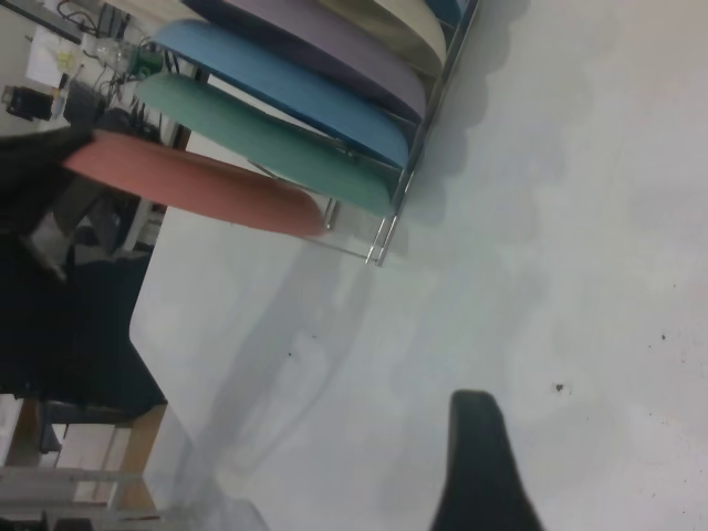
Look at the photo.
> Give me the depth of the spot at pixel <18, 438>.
It's 278.5 cm away.
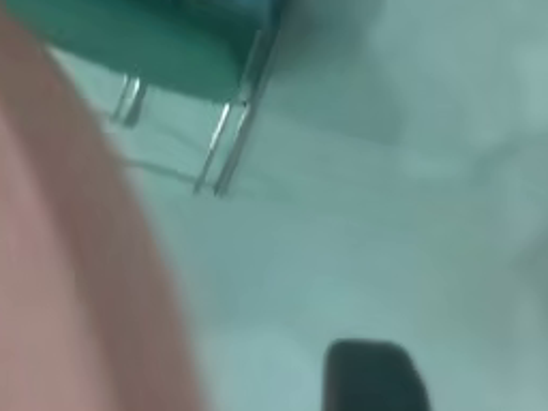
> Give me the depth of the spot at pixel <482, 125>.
It's 44.2 cm away.
